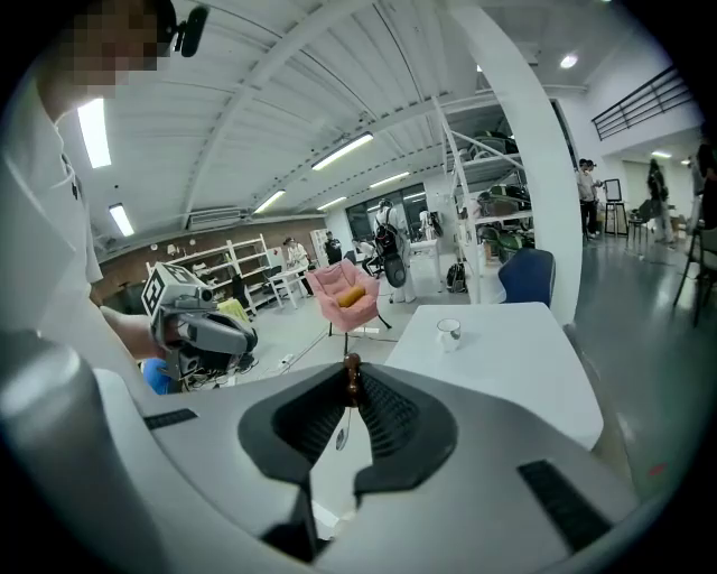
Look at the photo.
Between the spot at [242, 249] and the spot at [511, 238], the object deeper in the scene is the spot at [242, 249].
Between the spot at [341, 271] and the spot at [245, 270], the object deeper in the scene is the spot at [245, 270].
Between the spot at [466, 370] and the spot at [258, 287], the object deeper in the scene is the spot at [258, 287].
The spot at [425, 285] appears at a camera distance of 2.96m.
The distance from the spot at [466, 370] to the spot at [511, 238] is 1.23m.
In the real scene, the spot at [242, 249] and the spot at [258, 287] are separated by 1.27m, point to point.
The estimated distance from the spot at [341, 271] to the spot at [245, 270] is 3.61m.
